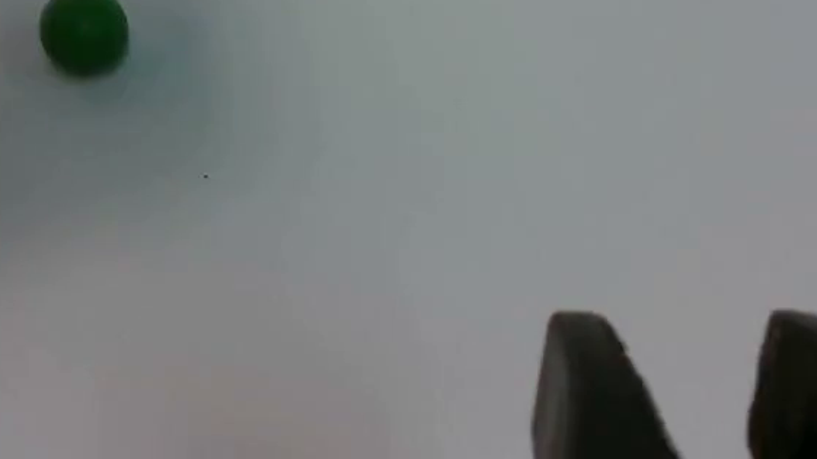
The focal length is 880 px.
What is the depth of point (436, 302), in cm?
40.4
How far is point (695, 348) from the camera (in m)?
0.393
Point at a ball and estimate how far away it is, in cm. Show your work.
Position in the image: (82, 28)
Opposite edges: (40, 32), (128, 32)
Size in the image = 128 - 40 = 88 px
Real size ~ 4.2 cm
Distance = focal length * real size / size in the image = 880 * 4.2 / 88 = 42.0 cm
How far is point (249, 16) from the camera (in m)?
0.478
